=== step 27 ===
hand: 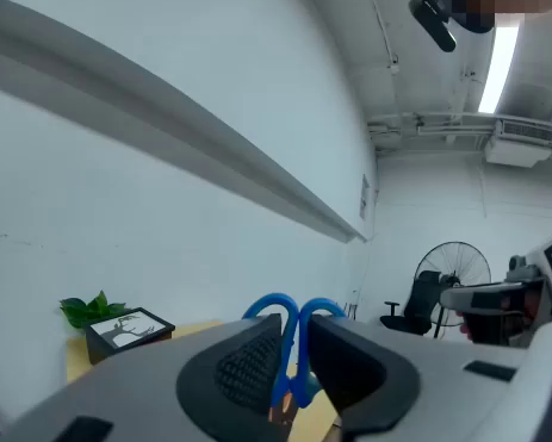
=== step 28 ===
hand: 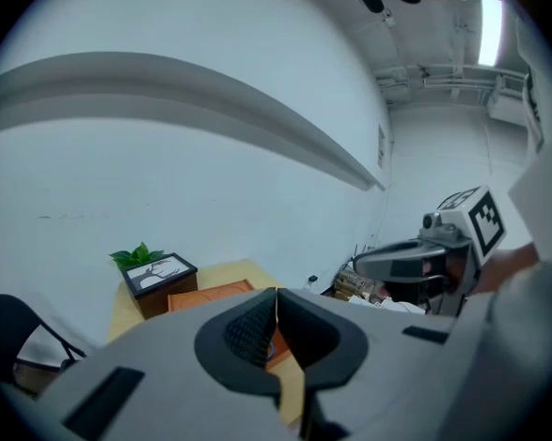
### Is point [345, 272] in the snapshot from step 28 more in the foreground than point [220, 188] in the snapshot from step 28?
no

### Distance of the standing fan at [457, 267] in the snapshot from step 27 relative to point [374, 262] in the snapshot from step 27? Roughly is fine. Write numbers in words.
one hundred forty-three centimetres

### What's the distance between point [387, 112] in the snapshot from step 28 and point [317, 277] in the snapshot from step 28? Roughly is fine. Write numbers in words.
three hundred six centimetres

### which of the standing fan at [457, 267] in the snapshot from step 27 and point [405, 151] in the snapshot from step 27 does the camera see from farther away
point [405, 151] in the snapshot from step 27

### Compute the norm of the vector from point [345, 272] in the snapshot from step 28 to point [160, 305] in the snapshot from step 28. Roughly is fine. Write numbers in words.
one hundred seventy-eight centimetres

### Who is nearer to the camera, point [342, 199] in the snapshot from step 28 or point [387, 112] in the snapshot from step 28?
point [342, 199] in the snapshot from step 28

